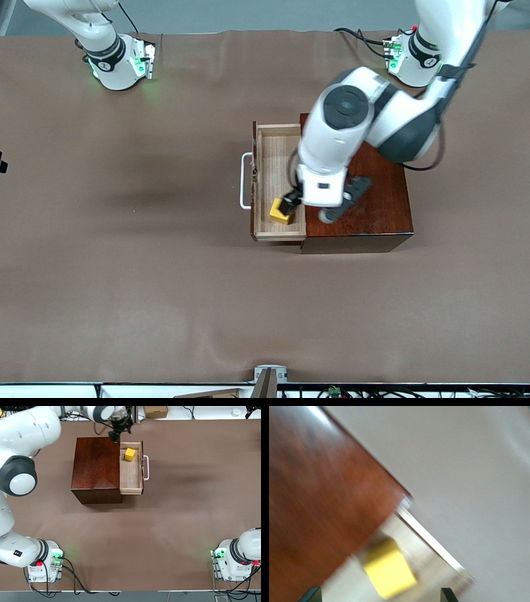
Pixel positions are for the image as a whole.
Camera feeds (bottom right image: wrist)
tool tip to the yellow block at [389, 569] along axis: 8.7 centimeters
the yellow block at [389, 569] offset left or right: 0.5 centimeters right
